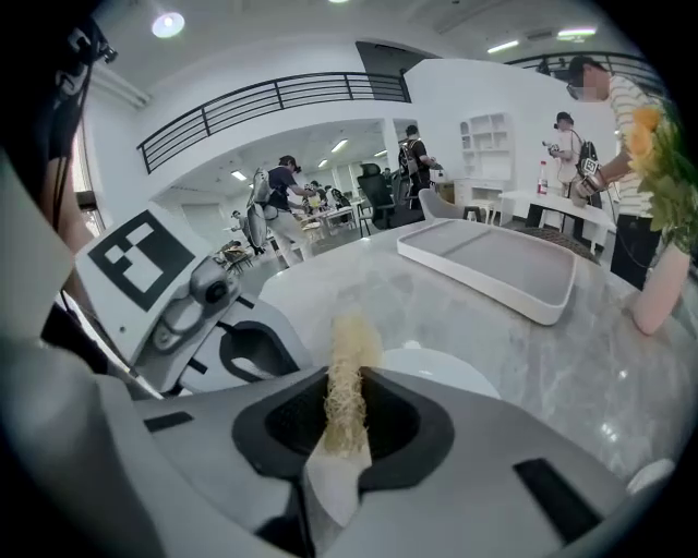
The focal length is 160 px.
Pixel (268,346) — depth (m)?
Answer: 0.12 meters
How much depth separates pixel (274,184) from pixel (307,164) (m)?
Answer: 2.68 meters
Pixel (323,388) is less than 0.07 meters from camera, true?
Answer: no
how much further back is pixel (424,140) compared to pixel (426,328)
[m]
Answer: 2.83 meters
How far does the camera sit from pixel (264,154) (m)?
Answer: 2.98 meters
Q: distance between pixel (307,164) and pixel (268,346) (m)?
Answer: 5.42 meters
